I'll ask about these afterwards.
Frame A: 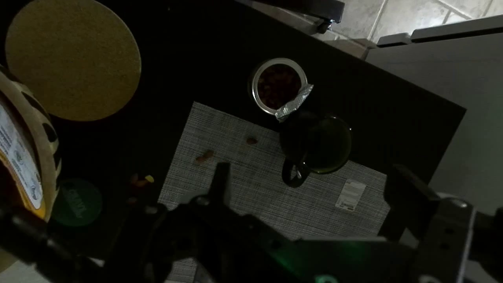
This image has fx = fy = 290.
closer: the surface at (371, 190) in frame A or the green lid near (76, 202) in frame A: the green lid near (76, 202) in frame A
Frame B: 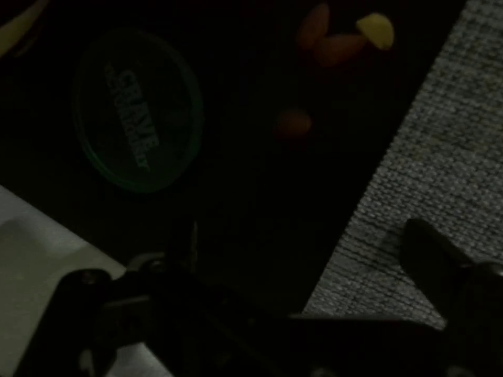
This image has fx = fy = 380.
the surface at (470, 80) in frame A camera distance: 73 centimeters
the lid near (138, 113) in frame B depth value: 21 centimeters
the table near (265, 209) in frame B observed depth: 20 centimeters
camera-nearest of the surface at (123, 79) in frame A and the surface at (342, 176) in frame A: the surface at (123, 79) in frame A
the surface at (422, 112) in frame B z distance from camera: 16 centimeters
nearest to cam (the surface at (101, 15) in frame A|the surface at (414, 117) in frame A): the surface at (101, 15) in frame A
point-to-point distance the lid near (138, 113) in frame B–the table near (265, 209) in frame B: 9 centimeters
